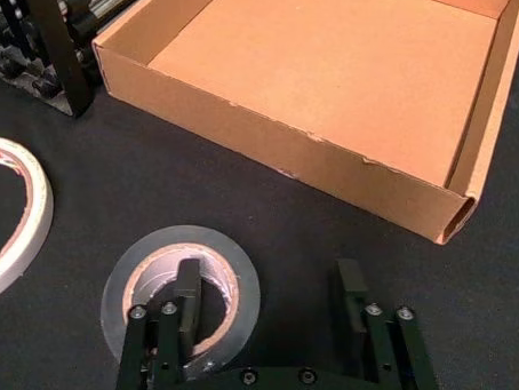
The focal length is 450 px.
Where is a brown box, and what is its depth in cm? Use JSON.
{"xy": [343, 53], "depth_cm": 29.2}
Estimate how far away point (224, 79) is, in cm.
27.5
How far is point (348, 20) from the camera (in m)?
0.315
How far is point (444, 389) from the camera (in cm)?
17.1
